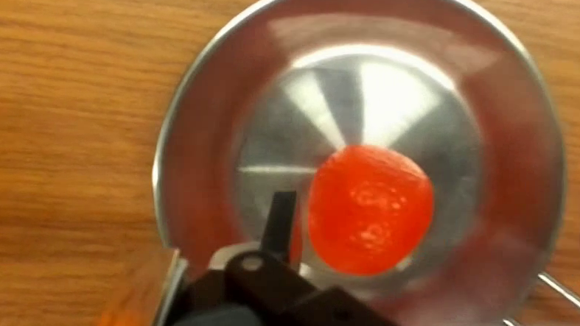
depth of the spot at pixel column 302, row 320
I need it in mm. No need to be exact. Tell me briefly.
It's 91 millimetres away.

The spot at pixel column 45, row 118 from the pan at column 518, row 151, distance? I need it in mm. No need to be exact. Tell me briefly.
approx 181 millimetres

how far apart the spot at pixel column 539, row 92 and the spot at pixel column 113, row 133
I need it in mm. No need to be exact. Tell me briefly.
About 160 millimetres.

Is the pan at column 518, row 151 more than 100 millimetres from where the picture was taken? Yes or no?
Yes

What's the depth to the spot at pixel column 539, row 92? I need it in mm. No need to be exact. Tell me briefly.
Around 184 millimetres.

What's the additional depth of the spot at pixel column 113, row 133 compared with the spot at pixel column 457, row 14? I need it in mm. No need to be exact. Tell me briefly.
About 36 millimetres.

